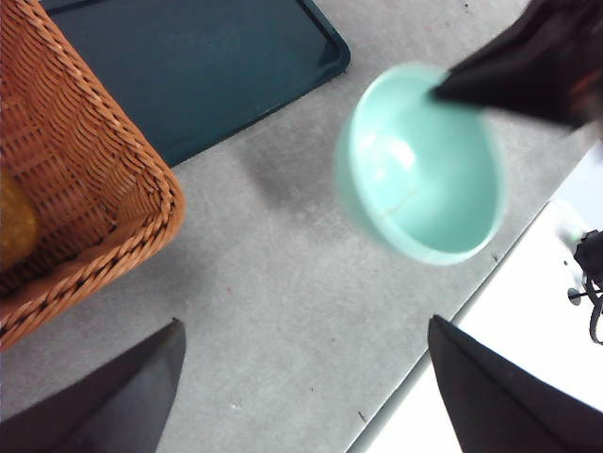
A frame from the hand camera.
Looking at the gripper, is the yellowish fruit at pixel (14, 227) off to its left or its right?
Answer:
Left
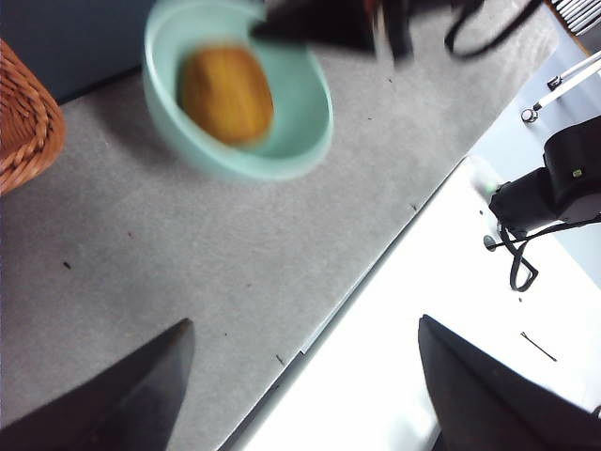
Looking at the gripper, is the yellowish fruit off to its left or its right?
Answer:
Left
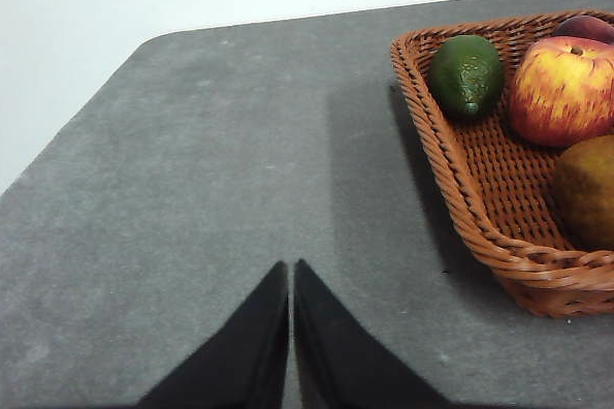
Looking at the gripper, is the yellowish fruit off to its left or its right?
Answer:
Right
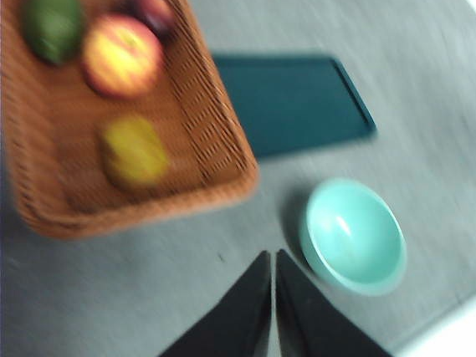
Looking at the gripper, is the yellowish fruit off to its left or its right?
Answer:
Left
